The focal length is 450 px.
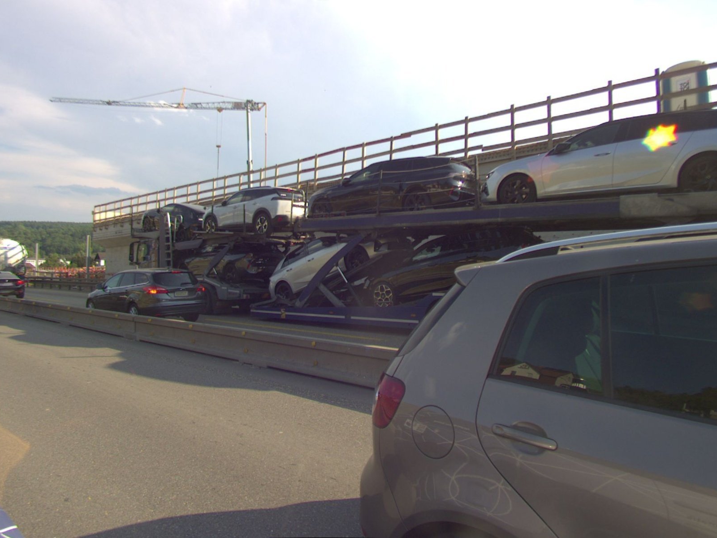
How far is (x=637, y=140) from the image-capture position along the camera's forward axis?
7.43 metres

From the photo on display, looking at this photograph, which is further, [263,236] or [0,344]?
[263,236]

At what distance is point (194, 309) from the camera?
1061 cm

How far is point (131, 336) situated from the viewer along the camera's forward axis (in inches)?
358

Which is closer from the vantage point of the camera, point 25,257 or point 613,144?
point 613,144

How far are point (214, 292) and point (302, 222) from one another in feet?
10.4

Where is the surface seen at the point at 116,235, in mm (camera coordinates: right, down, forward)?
(-18631, -2519, 33081)

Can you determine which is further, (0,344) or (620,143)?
(0,344)

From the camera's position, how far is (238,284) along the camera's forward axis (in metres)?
13.3

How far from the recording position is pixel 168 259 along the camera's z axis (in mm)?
15256

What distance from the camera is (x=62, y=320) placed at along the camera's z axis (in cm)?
1167

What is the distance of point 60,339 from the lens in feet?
30.4

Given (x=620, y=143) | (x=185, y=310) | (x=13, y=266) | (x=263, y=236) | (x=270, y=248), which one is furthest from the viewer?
(x=13, y=266)

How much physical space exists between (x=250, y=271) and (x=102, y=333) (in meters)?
4.40

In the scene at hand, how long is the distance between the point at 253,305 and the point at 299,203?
3.67m

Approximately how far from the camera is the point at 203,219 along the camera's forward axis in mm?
15162

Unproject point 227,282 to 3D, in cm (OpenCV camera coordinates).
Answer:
(-397, 41, 1331)

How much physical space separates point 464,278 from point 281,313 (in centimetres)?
1044

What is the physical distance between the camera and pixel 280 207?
12367 millimetres

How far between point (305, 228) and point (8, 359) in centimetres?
832

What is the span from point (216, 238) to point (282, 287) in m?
2.57

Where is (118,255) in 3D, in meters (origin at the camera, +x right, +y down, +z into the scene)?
(-19.47, -1.08, 34.97)

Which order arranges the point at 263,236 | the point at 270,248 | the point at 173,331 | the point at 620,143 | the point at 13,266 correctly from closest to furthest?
the point at 620,143, the point at 173,331, the point at 263,236, the point at 270,248, the point at 13,266
